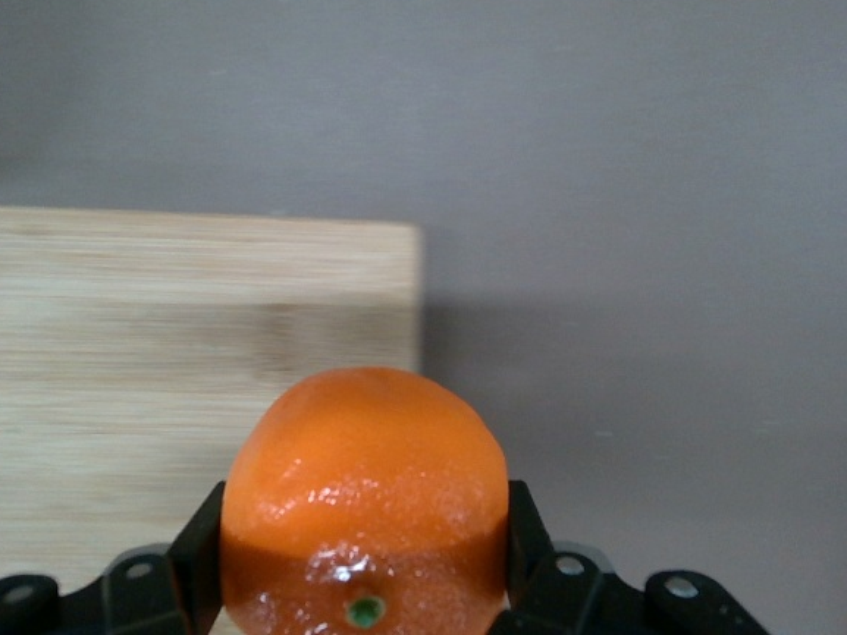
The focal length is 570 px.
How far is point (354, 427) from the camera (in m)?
0.136
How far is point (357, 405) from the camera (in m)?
0.142
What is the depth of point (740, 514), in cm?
27.1
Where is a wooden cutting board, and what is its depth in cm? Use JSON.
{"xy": [113, 348], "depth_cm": 22.8}
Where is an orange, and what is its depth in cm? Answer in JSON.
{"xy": [364, 516], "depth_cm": 12.6}
